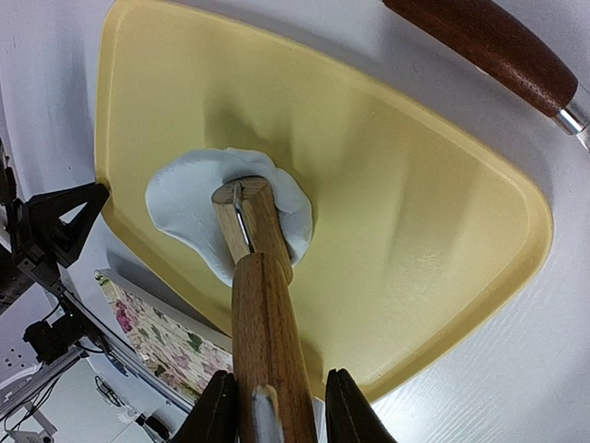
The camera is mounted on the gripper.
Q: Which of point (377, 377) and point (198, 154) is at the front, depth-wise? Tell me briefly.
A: Point (198, 154), I think.
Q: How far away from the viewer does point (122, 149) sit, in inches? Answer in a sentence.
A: The depth is 9.4 in.
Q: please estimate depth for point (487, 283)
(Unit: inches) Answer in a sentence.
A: The depth is 5.4 in.
